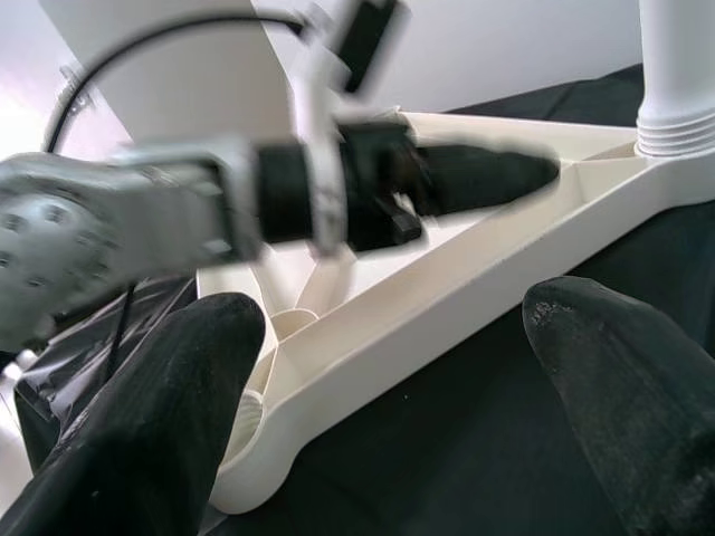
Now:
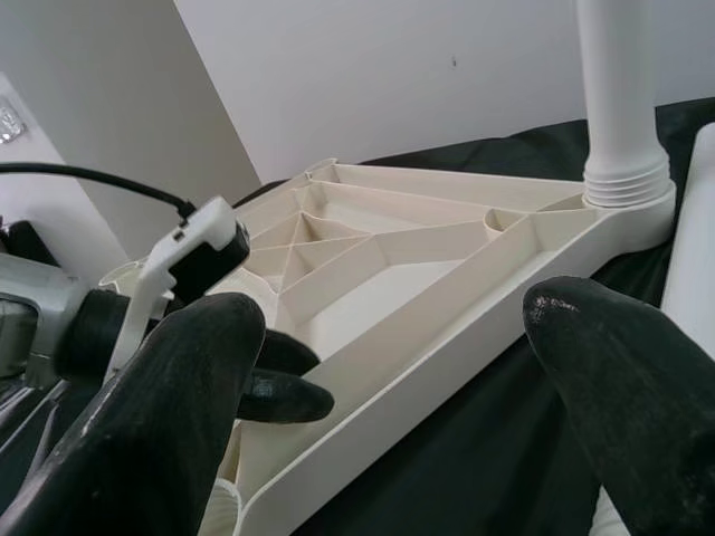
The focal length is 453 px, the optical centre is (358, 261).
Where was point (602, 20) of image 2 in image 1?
out of view
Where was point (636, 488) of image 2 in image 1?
on the gripper
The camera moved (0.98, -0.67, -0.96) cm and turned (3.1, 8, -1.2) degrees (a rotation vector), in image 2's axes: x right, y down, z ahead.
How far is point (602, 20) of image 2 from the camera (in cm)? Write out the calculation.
Same point in image 1: out of view, so can't triangulate
Depth by eye ≈ 23.8 cm
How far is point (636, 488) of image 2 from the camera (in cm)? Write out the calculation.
Same point in image 1: it moves with the camera, so can't triangulate
Depth by eye ≈ 6.8 cm
